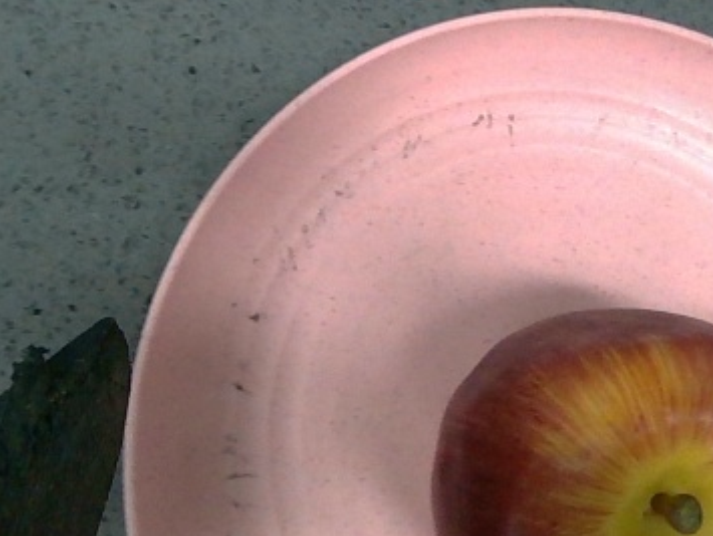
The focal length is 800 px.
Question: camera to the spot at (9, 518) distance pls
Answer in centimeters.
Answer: 7.6 cm

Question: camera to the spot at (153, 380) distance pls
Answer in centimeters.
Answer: 18.6 cm

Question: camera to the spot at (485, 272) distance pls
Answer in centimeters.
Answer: 22.1 cm

